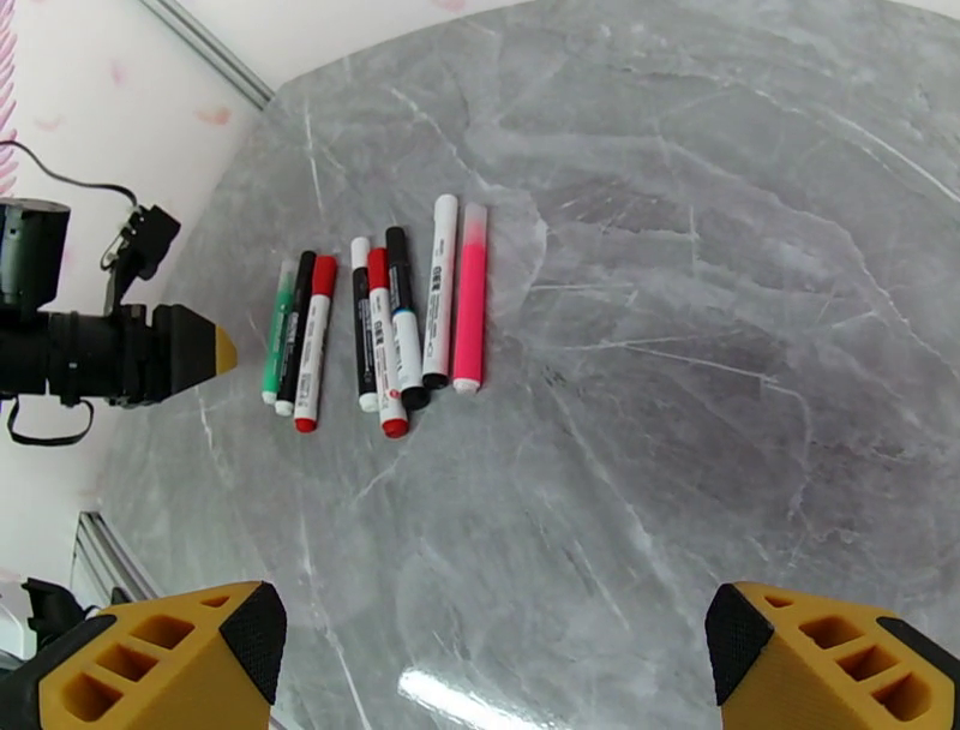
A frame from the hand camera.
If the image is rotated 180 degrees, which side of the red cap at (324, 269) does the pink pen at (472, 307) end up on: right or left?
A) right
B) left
B)

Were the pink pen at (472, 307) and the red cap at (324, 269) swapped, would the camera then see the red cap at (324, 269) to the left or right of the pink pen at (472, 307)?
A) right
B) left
A)

